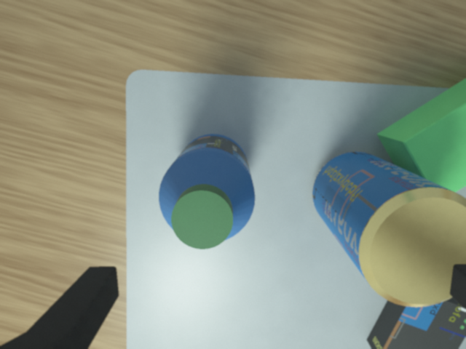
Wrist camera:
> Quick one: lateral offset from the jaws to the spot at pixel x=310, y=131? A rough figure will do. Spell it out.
Right: forty-four millimetres.
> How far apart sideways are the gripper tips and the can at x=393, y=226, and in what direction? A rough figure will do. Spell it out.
Right: sixty-five millimetres.
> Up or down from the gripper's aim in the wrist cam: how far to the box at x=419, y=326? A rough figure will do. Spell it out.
Down: one hundred thirty-nine millimetres.
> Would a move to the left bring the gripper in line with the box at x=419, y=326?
Nope.
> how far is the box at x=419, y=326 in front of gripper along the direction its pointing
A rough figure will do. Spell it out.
One hundred seventy-nine millimetres.
